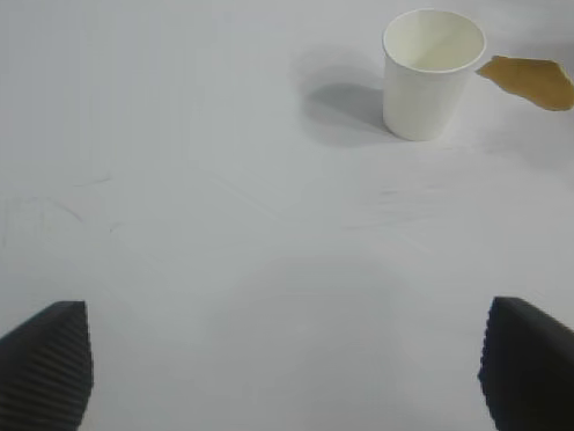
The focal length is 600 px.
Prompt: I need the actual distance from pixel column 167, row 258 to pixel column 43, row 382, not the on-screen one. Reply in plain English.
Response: My estimate is 338 millimetres.

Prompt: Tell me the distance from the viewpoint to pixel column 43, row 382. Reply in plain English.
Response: 102 millimetres or so.

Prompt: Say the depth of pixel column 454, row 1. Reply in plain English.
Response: 608 millimetres or so.

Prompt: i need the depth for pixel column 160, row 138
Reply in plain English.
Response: 507 millimetres.

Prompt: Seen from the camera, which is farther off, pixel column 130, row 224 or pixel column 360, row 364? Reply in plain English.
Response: It's pixel column 130, row 224.

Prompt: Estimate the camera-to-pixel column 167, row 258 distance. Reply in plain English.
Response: Somewhere near 437 millimetres.

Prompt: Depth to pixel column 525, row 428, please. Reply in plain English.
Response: 106 millimetres or so.

